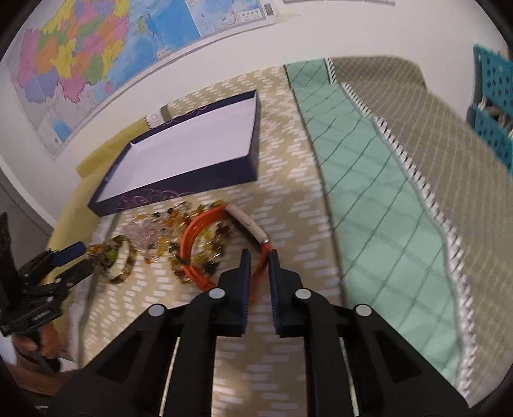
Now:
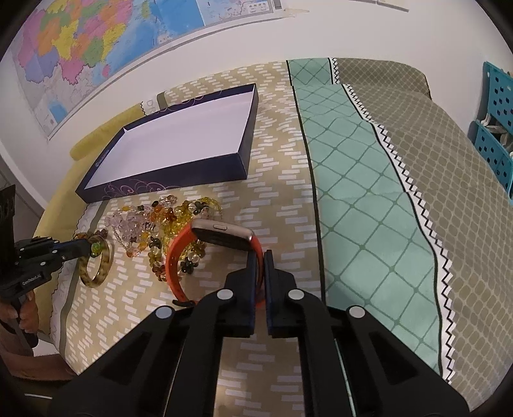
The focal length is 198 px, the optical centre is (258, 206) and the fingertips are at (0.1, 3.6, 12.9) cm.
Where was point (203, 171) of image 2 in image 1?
[215, 176]
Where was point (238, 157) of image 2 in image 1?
[248, 160]
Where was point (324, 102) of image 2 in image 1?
[324, 101]
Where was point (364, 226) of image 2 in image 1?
[373, 213]
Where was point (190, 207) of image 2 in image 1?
[205, 210]
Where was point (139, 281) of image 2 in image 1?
[159, 285]
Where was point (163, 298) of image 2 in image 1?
[185, 300]
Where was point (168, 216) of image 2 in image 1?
[185, 220]
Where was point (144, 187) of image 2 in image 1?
[158, 196]
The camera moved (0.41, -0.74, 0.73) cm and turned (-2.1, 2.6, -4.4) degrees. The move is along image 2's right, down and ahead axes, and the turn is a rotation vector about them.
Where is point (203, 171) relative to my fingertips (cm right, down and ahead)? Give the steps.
Same point in image 1: (215, 176)
Lens distortion: small
With the camera's turn undone = (215, 176) rotated by (2.1, -2.6, 4.4) degrees = (208, 165)
Disparity in y = 165 − 171 = -6 px, too small to triangulate
Depth ≈ 18.1 cm
Right of the camera ≈ -5.2 cm
Down from the camera ≈ -3.4 cm
Offset = (right, down, depth) − fingertips = (-5.2, -3.4, 18.1) − (0.1, 3.6, 12.9) = (-5.3, -7.0, 5.2) cm
If I closed now, would that point be between the fingertips? no
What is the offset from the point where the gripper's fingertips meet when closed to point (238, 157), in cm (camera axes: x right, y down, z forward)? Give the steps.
Same point in image 1: (248, 160)
Lens distortion: small
With the camera's turn undone = (248, 160) rotated by (2.1, -2.6, 4.4) degrees = (243, 151)
Disparity in y = 151 − 157 = -6 px, too small to triangulate
Depth ≈ 16.7 cm
Right of the camera = (x − centre x) × depth / focal length = (238 − 258) × 16.7 / 198 = -1.7 cm
Down from the camera = (y − centre y) × depth / focal length = (157 − 206) × 16.7 / 198 = -4.1 cm
Offset = (right, down, depth) − fingertips = (-1.7, -4.1, 16.7) − (0.1, 3.6, 12.9) = (-1.8, -7.7, 3.8) cm
If I closed now, would that point be between the fingertips? no
